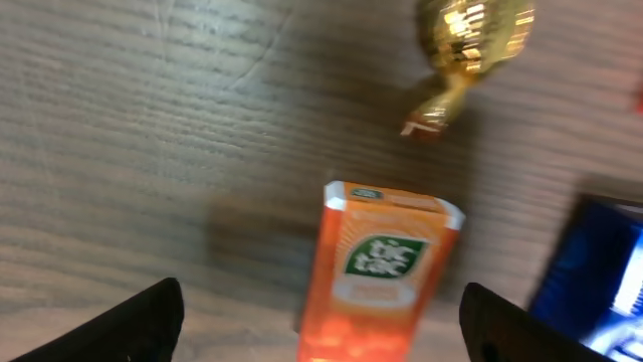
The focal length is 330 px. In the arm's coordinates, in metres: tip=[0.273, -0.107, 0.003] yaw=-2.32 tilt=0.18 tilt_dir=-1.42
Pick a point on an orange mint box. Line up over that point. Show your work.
Orange mint box: pixel (387, 266)
Going straight down, the gripper lands at: (315, 302)
Gap right in the image ~ 0.020 m
Gap up in the image ~ 0.014 m
Image right, in the arm's axes = (cos(yaw), sin(yaw)) = (cos(-2.32), sin(-2.32)) = (-0.681, -0.732)
Image up, in the arm's axes = (-sin(yaw), cos(yaw)) = (0.732, -0.681)
Move = gap right * image right + gap up * image up = 0.020 * (-0.681, -0.732) + 0.014 * (0.732, -0.681) = (-0.003, -0.024) m
Target = tip + move = (0.273, -0.107) + (-0.003, -0.024) = (0.270, -0.131) m
Length of the move = sqrt((-0.003)**2 + (-0.024)**2) = 0.024 m
Lined up to begin with (within 0.02 m)? 0.024 >= 0.02, so no
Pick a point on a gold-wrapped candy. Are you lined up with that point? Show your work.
Gold-wrapped candy: pixel (468, 29)
Going straight down, the gripper lands at: (315, 302)
Gap right in the image ~ 0.037 m
Gap up in the image ~ 0.074 m
Image right, in the arm's axes = (cos(yaw), sin(yaw)) = (cos(-2.32), sin(-2.32)) = (-0.681, -0.732)
Image up, in the arm's axes = (-sin(yaw), cos(yaw)) = (0.732, -0.681)
Move = gap right * image right + gap up * image up = 0.037 * (-0.681, -0.732) + 0.074 * (0.732, -0.681) = (0.029, -0.077) m
Target = tip + move = (0.273, -0.107) + (0.029, -0.077) = (0.302, -0.184) m
Length of the move = sqrt(0.029**2 + (-0.077)**2) = 0.082 m
Lined up (within 0.02 m)? 0.082 >= 0.02, so no
